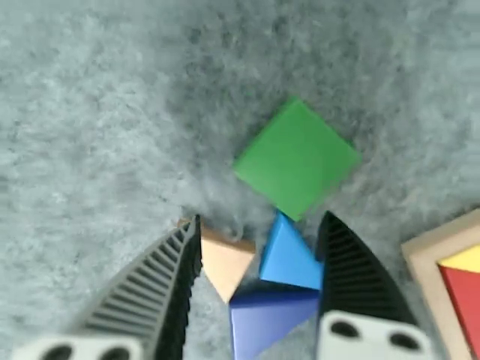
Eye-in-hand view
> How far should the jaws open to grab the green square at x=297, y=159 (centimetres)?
3.8 centimetres
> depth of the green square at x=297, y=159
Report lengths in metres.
0.137 metres
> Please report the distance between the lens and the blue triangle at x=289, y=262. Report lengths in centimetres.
15.1 centimetres
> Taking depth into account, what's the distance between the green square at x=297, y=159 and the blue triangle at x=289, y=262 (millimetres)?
48 millimetres
